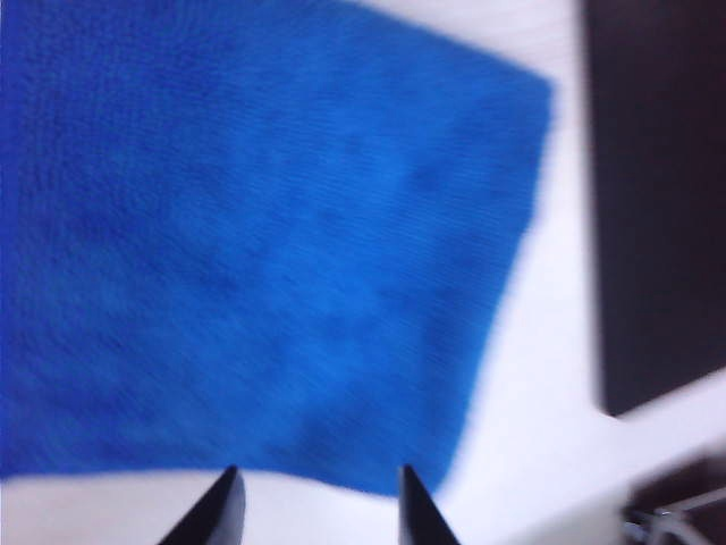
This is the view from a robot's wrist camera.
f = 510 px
1. Out of the point at (224, 66) and the point at (626, 166), which one is the farther away?
the point at (626, 166)
2. Give me the range from the camera to the point at (120, 16). Use metres.
roughly 0.137 m
3. Can you tell me which is farther away, the rag seen at (261, 226) or the point at (579, 321)?
the point at (579, 321)
4. What's the z-distance of the point at (74, 444) from the camera (metres)?
roughly 0.164 m
5. How far does the camera sit from the point at (275, 401) (metres)?
roughly 0.182 m
6. Estimate depth: the point at (657, 409). Use metres.
roughly 0.267 m
7. What's the spatial distance between the rag seen at (261, 226) and the point at (626, 166) (metres)?
roughly 0.146 m
